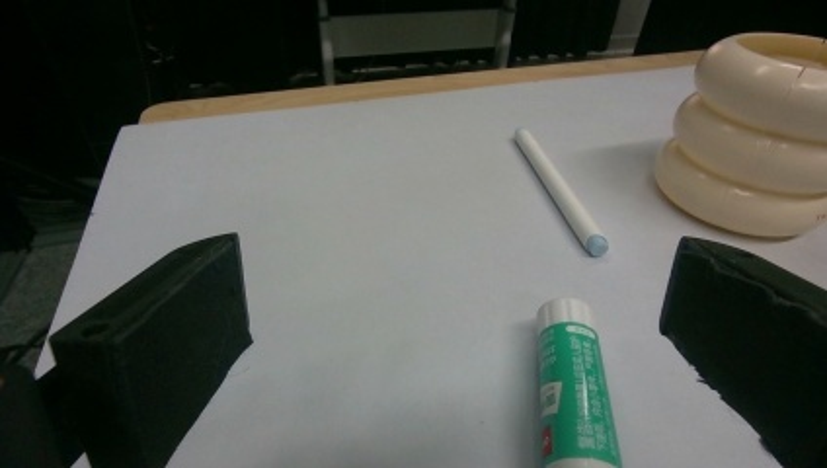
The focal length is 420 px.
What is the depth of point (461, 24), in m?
1.741
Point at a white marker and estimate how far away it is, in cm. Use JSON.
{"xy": [588, 231], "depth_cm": 24.4}
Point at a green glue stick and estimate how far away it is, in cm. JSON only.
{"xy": [578, 445], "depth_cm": 13.5}
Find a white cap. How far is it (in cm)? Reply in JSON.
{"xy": [564, 309], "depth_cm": 18.1}
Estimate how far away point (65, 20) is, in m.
1.037
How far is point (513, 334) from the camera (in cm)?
19.9
